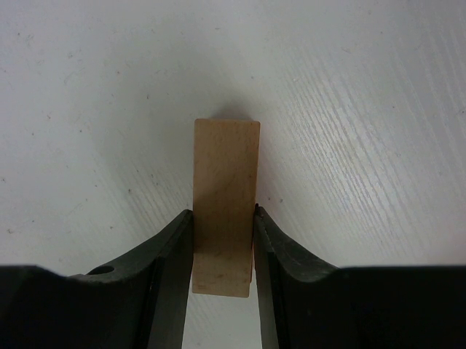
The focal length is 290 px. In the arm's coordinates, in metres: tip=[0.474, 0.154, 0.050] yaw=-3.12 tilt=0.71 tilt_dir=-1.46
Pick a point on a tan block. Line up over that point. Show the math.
Tan block: at (226, 182)
Spot straight below the gripper: (224, 213)
Offset right in the image: about 0.002 m
Offset up in the image: about 0.019 m
Image right, in the arm's axes = (cos(yaw), sin(yaw)) = (cos(-3.12), sin(-3.12)) = (-1.000, -0.022)
Image up, in the arm's axes = (-sin(yaw), cos(yaw)) = (0.022, -1.000)
Move = offset right * image right + offset up * image up = 0.002 * (-1.000, -0.022) + 0.019 * (0.022, -1.000) = (-0.002, -0.019) m
New position = tip + move = (0.474, 0.154) + (-0.002, -0.019) = (0.472, 0.135) m
Length of the move = sqrt((-0.002)^2 + (-0.019)^2) = 0.019 m
Already lined up (within 0.02 m)? 0.019 < 0.02, so yes
